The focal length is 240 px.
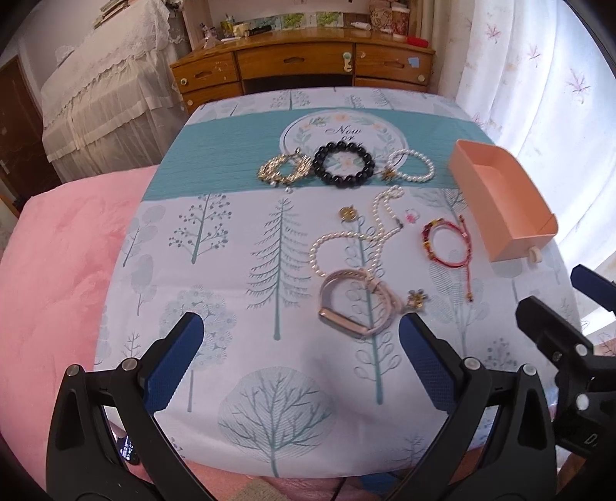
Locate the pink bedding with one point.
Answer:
[58,251]

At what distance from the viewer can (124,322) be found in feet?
0.671

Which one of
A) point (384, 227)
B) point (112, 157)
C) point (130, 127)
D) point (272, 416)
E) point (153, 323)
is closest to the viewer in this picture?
point (272, 416)

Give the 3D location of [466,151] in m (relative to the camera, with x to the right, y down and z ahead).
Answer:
(0.264, -0.145, 0.292)

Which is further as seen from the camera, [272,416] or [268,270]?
[268,270]

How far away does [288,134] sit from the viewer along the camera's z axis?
382 mm

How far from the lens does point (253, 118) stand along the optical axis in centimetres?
42.6

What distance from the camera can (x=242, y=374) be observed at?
18.2cm

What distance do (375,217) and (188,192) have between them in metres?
0.260

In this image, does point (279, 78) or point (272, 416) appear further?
point (279, 78)

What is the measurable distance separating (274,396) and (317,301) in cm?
9.8

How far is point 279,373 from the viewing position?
0.598 feet

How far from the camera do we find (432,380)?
7.0 centimetres

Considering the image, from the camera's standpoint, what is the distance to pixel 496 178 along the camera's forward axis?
0.299 meters

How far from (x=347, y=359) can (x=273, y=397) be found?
0.072m

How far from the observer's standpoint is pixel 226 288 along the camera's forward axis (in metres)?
0.229

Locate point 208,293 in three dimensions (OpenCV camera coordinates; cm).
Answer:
(-9.6, 5.3, 22.6)

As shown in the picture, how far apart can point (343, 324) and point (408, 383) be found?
0.085 m
